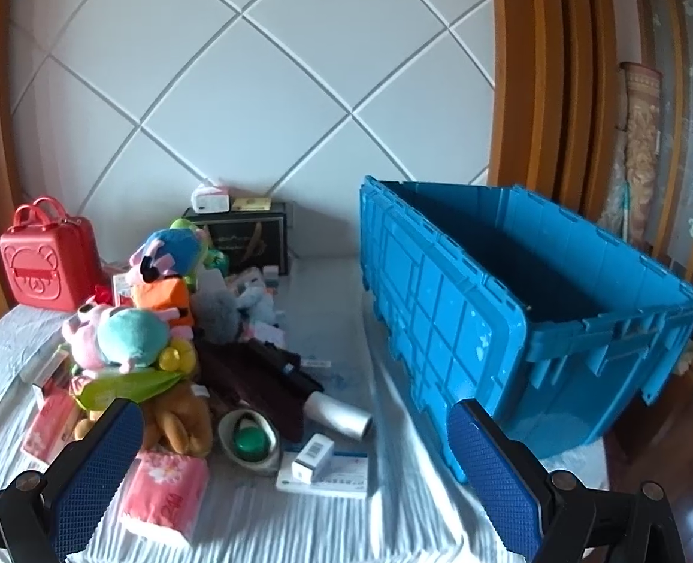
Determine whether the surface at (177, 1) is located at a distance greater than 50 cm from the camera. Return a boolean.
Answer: true
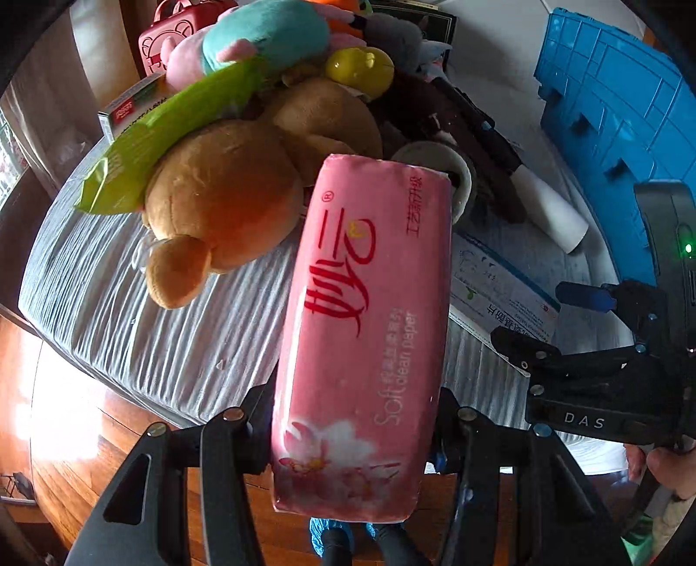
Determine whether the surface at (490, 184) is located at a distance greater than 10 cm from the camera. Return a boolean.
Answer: true
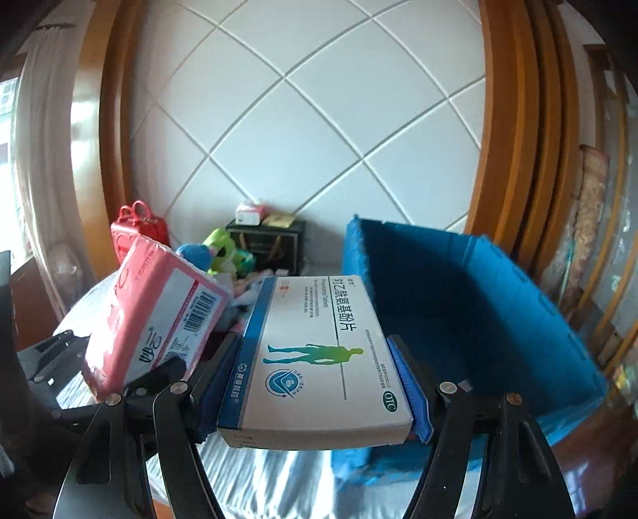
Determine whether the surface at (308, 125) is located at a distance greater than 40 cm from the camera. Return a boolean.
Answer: true
